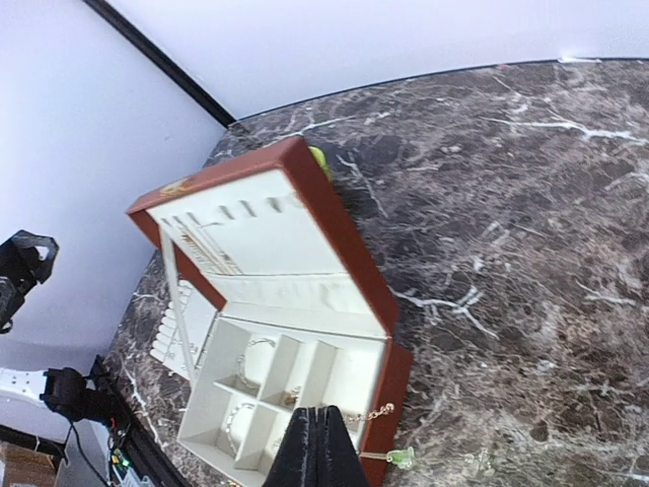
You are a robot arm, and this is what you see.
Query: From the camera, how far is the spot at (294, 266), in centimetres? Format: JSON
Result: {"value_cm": 28.8}
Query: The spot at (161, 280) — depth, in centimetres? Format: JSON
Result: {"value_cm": 68.2}
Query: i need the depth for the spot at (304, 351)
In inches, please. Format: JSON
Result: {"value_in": 15.0}
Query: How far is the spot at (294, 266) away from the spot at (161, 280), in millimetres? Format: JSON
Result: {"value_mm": 502}
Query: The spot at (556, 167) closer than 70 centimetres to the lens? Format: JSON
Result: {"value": true}
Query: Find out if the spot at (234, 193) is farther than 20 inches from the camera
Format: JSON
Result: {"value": false}
